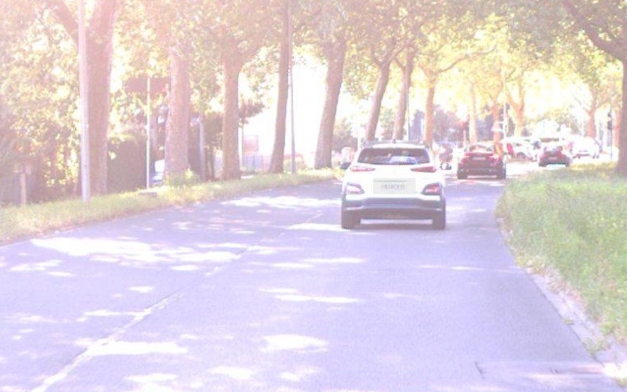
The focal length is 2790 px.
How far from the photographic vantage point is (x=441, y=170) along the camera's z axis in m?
47.5

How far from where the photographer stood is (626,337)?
71.7 ft

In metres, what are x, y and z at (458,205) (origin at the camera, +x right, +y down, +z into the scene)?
(2.48, 0.16, 47.72)

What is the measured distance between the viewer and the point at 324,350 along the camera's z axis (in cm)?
2085

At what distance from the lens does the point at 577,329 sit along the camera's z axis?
23.1 meters

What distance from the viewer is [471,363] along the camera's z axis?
20.0 metres

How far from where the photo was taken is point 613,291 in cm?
2502

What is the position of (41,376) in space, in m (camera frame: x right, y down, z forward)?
(-1.81, 1.19, 18.60)

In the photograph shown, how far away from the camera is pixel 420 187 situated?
4741 cm

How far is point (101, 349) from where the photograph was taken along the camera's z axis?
20859mm

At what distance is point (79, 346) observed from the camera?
20999 mm

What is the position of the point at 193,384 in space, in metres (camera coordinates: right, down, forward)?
(-0.77, 1.20, 17.96)
